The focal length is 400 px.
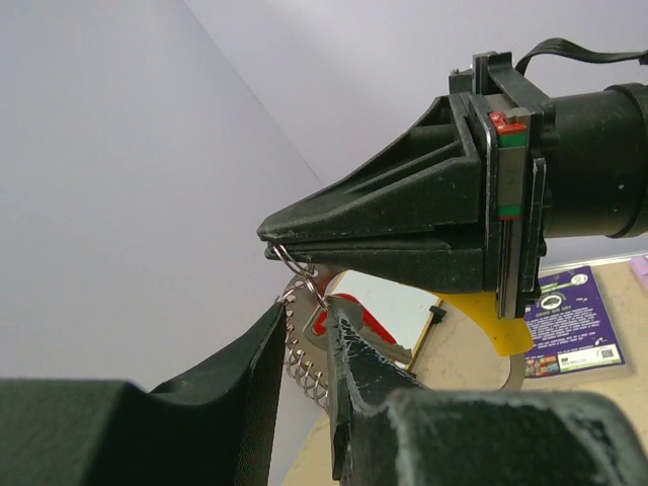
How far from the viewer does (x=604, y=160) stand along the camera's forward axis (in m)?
0.133

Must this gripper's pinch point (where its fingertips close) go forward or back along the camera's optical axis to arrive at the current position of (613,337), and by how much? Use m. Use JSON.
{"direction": "forward", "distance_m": 0.348}

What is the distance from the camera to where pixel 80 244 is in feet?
1.865

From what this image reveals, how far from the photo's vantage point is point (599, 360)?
0.484m

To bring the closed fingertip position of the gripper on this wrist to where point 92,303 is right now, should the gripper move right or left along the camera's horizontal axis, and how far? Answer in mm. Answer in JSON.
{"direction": "left", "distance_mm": 335}

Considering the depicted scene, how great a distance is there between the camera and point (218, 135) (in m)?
0.759

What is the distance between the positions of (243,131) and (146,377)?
1.606ft

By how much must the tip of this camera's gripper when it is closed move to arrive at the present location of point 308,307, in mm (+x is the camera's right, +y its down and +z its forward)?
(0, -1, 6)

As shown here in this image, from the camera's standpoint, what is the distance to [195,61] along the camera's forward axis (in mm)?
761

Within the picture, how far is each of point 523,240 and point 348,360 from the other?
3.07 inches

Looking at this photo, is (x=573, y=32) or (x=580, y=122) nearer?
(x=580, y=122)

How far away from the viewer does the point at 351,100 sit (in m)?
0.727

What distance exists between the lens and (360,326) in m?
0.158

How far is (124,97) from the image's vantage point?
0.654m

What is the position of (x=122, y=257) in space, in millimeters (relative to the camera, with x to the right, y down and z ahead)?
(-319, 17, 604)

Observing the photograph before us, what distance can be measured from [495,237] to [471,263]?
12 millimetres

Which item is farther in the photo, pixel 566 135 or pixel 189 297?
pixel 189 297

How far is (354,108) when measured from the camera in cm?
73.6

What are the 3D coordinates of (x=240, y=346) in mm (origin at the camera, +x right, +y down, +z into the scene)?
(-22, 25, 97)

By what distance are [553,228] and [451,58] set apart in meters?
0.529

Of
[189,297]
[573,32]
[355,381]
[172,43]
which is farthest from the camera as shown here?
[172,43]

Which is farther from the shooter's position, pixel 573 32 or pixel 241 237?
pixel 241 237

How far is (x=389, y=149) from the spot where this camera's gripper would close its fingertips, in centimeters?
7.7

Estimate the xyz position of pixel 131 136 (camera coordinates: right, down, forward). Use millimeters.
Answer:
(-329, -183, 649)

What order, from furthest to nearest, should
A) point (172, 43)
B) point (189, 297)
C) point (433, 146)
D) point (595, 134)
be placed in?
point (172, 43)
point (189, 297)
point (433, 146)
point (595, 134)

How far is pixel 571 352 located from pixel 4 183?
0.788 meters

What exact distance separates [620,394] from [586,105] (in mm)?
465
